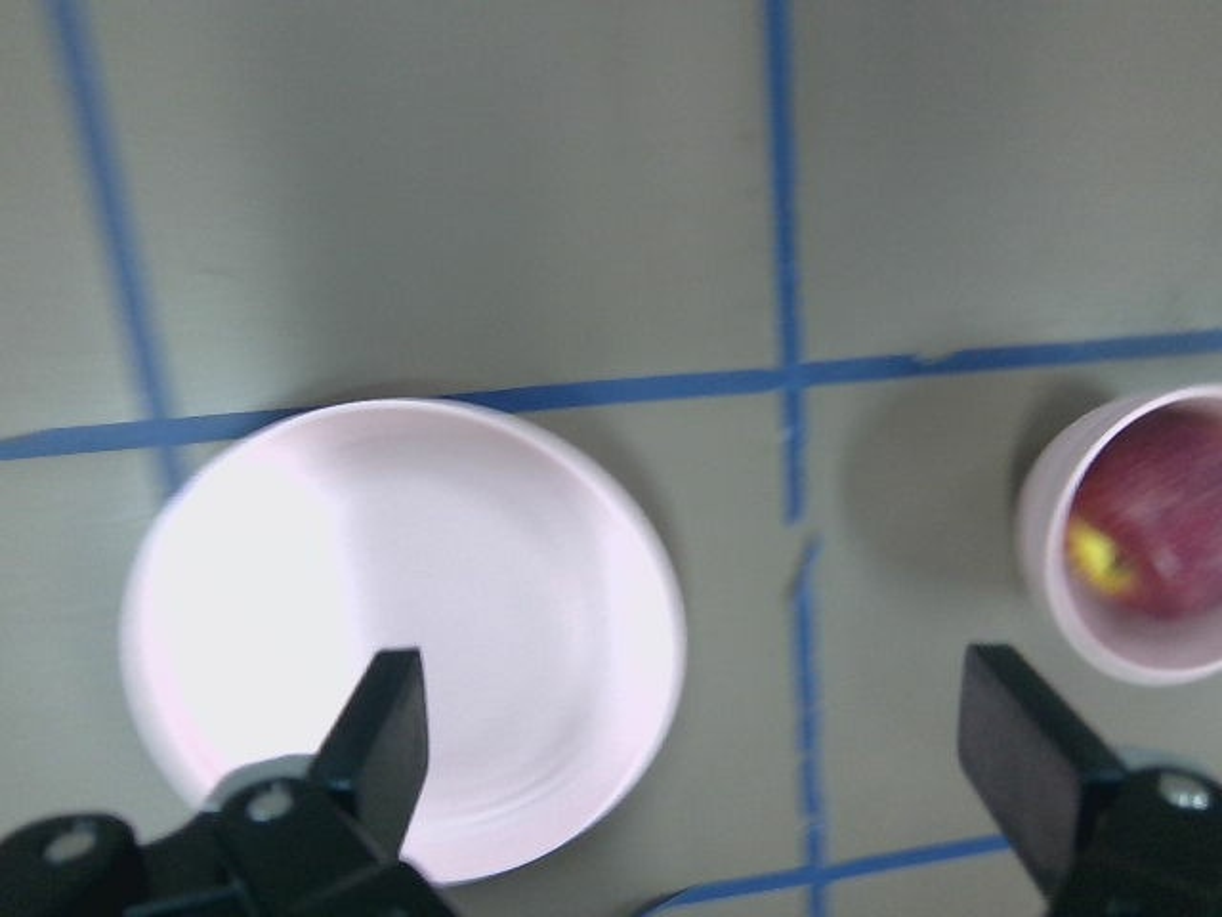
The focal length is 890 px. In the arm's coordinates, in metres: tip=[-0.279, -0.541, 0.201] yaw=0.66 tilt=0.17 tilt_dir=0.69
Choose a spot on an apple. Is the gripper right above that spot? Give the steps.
Apple: at (1142, 533)
Going straight down, the gripper lands at: (588, 471)
Gap right in the picture: about 0.213 m
Gap up in the picture: about -0.034 m
Picture right, in the arm's axes = (cos(yaw), sin(yaw)) = (cos(0.66), sin(0.66)) = (0.790, 0.613)
Picture up, in the arm's axes = (-sin(yaw), cos(yaw)) = (-0.613, 0.790)
Move = gap right * picture right + gap up * picture up = 0.213 * (0.790, 0.613) + (-0.034) * (-0.613, 0.790) = (0.189, 0.104) m
New position = tip + move = (-0.279, -0.541) + (0.189, 0.104) = (-0.090, -0.437) m
Distance to move = sqrt(0.189^2 + 0.104^2) = 0.216 m
Lined up (within 0.02 m)? 0.216 >= 0.02, so no
